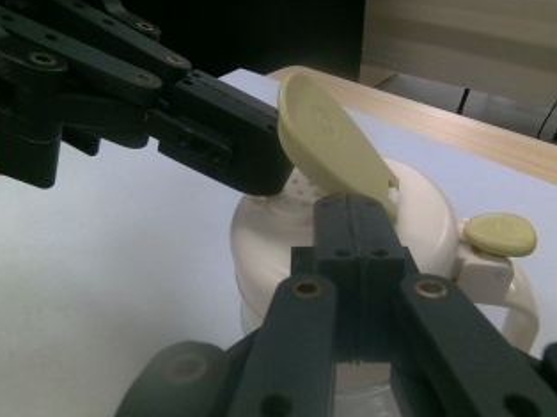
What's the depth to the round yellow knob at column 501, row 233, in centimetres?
12.2
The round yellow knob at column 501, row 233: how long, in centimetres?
2.2
